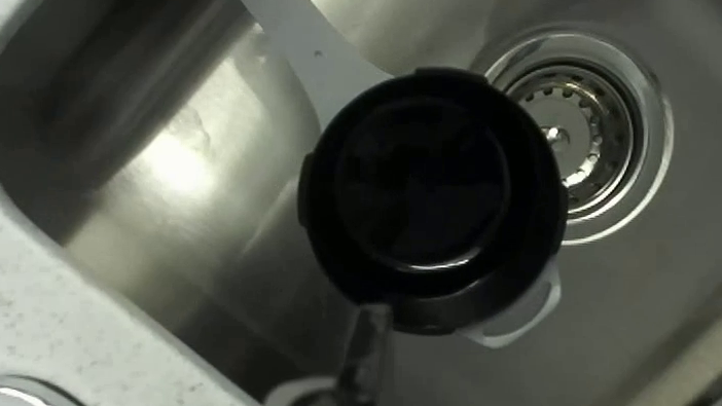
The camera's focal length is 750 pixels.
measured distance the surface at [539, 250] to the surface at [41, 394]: 20 cm
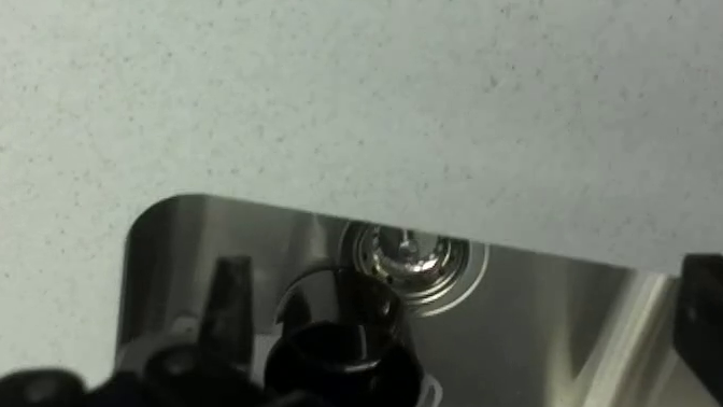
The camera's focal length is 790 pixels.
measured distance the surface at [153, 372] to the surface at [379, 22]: 29 cm
